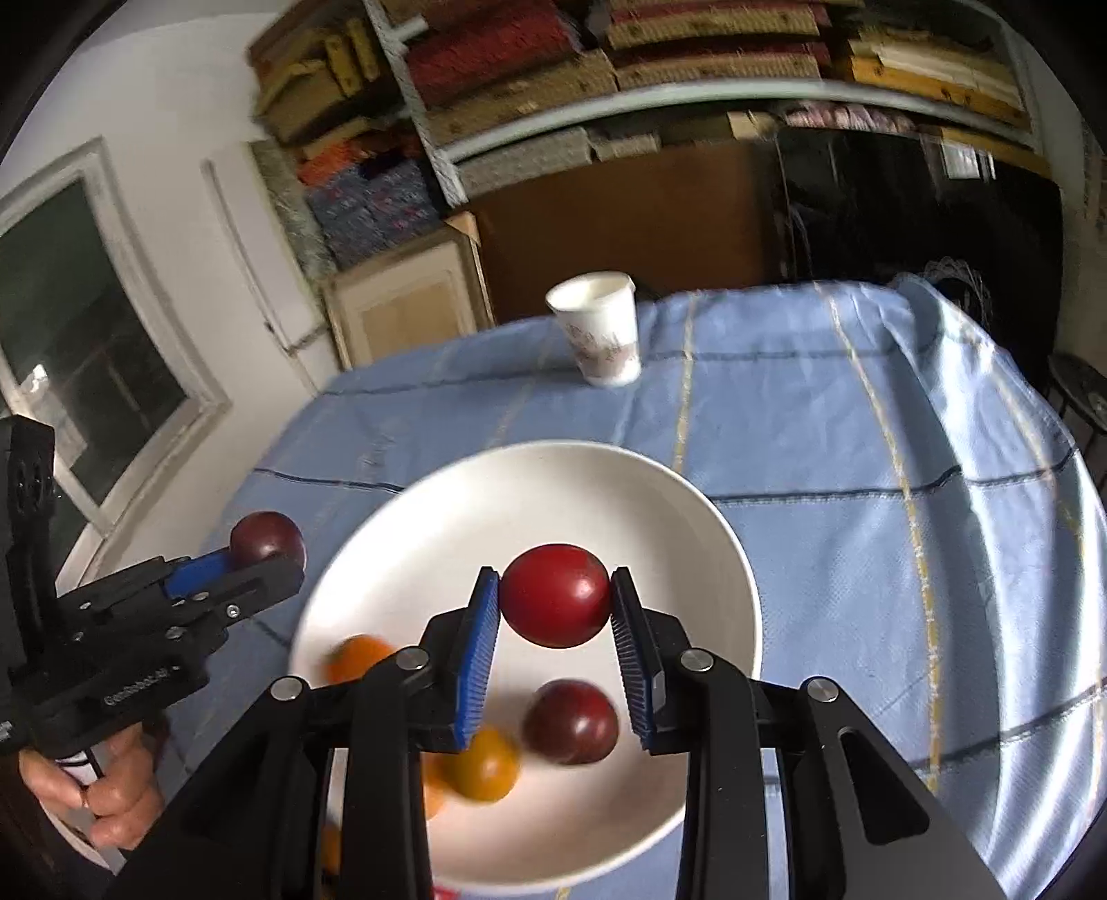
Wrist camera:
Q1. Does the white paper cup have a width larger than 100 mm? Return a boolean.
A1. False

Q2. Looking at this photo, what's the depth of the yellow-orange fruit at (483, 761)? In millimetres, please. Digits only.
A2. 140

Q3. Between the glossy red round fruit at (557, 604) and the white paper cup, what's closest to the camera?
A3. glossy red round fruit

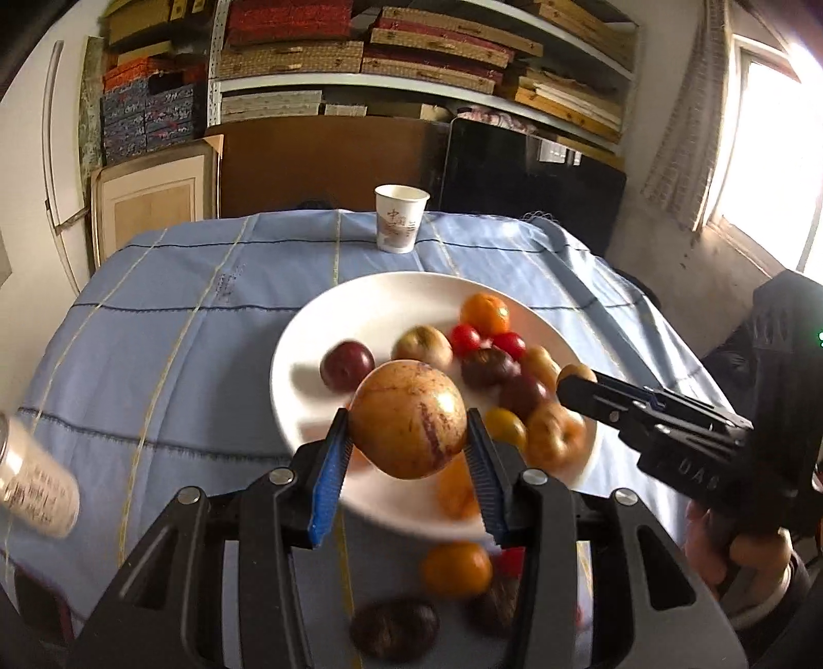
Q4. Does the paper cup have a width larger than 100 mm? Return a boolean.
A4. False

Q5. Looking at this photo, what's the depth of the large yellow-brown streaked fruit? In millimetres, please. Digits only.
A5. 98

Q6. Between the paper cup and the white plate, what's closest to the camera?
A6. white plate

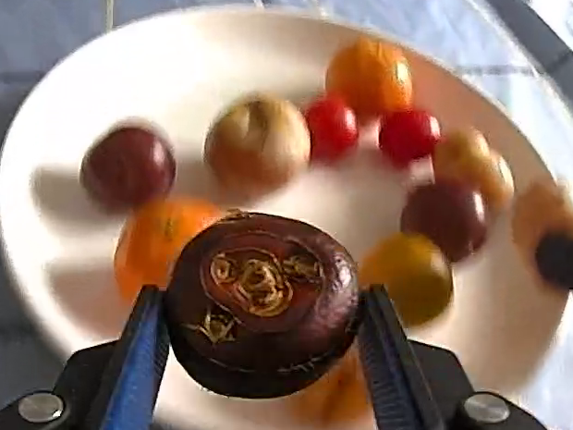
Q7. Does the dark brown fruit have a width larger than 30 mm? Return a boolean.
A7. True

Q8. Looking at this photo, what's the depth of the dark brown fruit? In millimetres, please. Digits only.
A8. 110

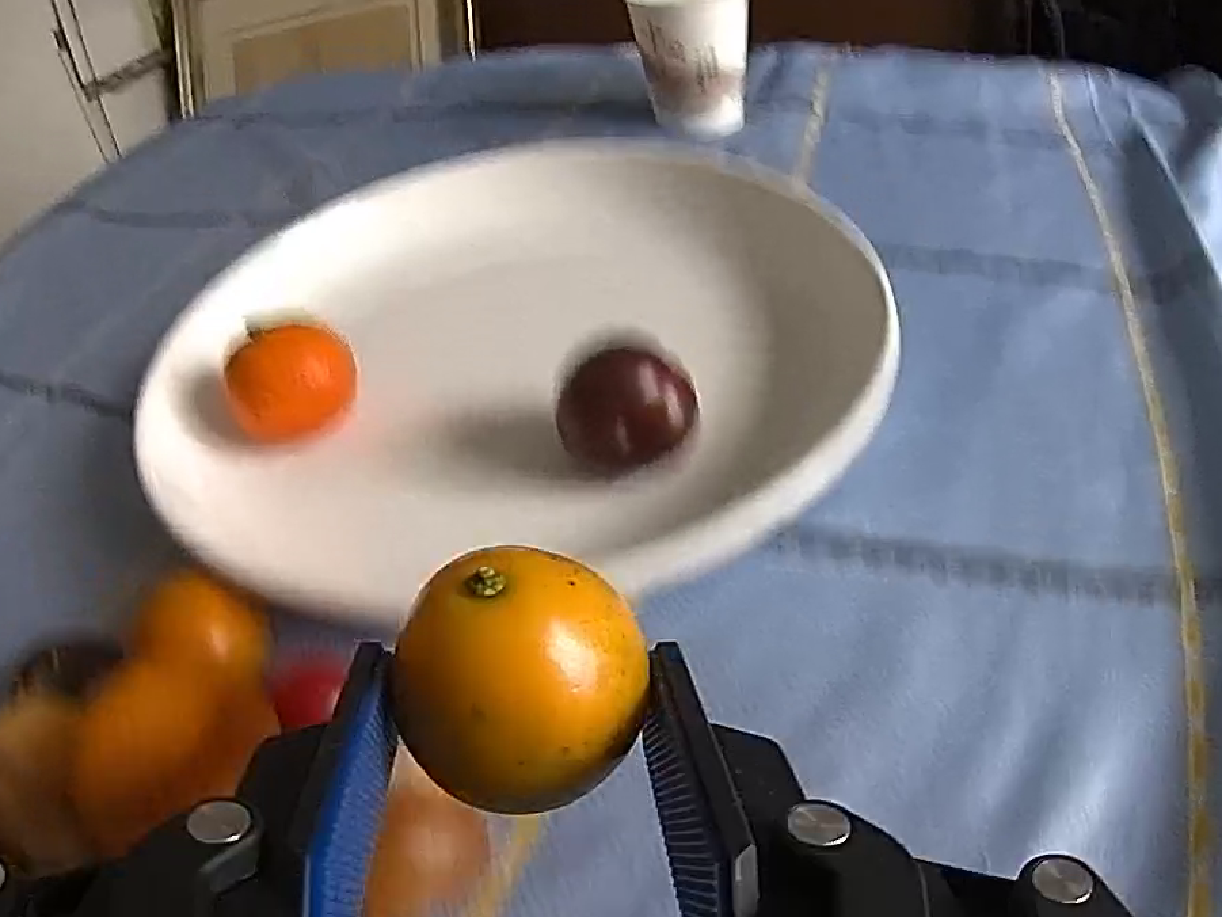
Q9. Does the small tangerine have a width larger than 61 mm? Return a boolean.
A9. False

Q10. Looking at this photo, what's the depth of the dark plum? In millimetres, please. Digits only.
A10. 222

